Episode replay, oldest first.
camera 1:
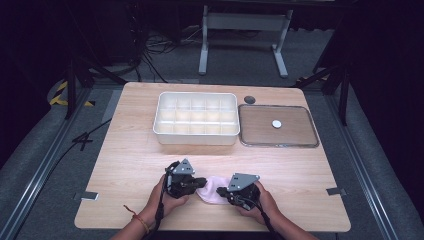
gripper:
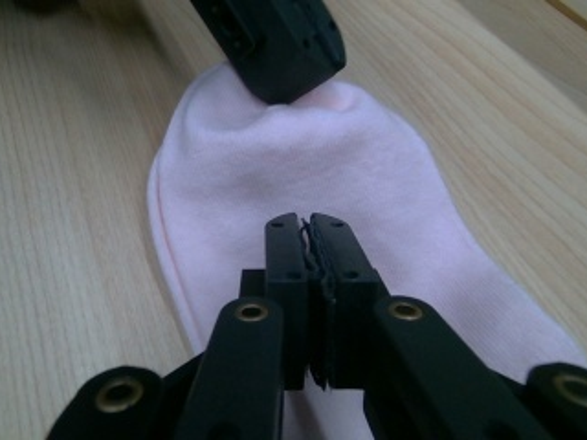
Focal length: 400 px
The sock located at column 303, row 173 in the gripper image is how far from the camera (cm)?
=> 10.4 cm.
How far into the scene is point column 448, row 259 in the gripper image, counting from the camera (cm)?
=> 10.5 cm.
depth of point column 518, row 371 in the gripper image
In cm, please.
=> 9.2 cm.
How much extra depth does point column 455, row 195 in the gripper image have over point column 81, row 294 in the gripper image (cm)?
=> 2.8 cm.
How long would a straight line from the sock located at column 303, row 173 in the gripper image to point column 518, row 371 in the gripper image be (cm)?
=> 6.7 cm.
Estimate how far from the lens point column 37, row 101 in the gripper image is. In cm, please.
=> 14.0 cm.
